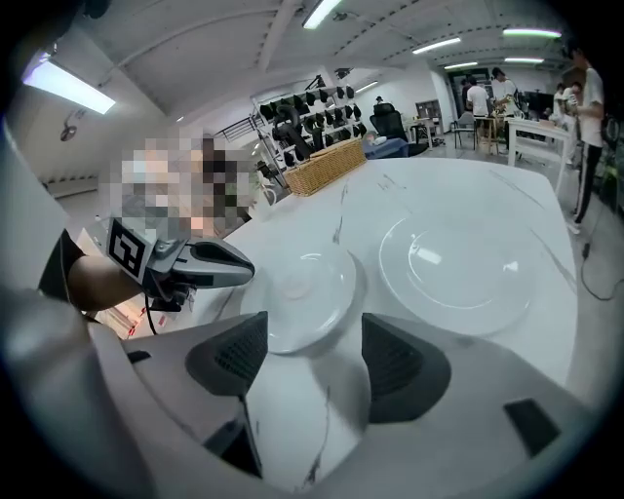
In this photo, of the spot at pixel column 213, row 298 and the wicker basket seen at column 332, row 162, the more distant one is the wicker basket seen at column 332, row 162.
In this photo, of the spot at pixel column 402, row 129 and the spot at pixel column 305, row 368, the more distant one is the spot at pixel column 402, row 129.
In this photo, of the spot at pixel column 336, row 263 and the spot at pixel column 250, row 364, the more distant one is the spot at pixel column 336, row 263.
